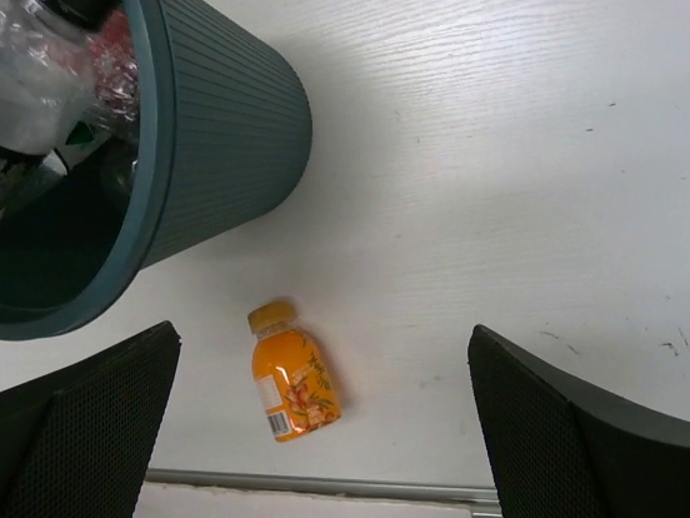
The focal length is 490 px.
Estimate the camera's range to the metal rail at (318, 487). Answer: 49.8 cm
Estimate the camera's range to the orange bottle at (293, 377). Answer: 41.3 cm
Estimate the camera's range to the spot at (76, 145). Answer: 28.8 cm
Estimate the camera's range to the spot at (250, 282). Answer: 47.5 cm
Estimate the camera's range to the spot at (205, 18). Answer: 25.8 cm
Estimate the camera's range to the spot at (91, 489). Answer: 9.8 cm
